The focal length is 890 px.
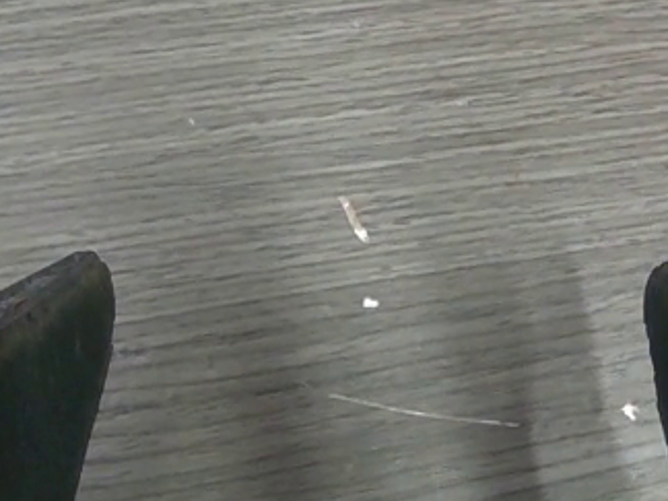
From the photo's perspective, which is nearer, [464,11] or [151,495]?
[151,495]

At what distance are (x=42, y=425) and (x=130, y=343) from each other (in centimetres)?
5.5

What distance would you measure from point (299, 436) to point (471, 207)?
5.8 cm

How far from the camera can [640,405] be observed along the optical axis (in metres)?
0.177

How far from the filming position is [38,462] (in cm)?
12.2

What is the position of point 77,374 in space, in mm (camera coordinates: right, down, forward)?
(-37, 18, 136)

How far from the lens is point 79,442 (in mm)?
138

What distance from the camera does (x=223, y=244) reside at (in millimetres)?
183

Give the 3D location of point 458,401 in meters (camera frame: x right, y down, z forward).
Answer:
(0.025, 0.029, 0.177)

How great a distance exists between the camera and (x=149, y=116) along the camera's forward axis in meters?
0.190

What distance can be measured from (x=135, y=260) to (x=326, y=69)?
0.057 m

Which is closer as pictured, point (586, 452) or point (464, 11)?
point (586, 452)

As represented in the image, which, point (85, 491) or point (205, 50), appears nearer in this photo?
point (85, 491)

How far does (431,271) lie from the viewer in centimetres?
18.3

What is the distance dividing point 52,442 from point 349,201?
8.1 centimetres

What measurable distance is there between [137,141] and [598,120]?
10.0 cm

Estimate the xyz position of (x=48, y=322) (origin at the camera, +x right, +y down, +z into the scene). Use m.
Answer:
(-0.038, 0.009, 0.124)

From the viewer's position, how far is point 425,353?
0.586ft

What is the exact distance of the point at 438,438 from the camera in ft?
0.573

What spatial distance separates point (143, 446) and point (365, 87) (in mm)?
86

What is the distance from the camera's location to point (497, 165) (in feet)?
0.618
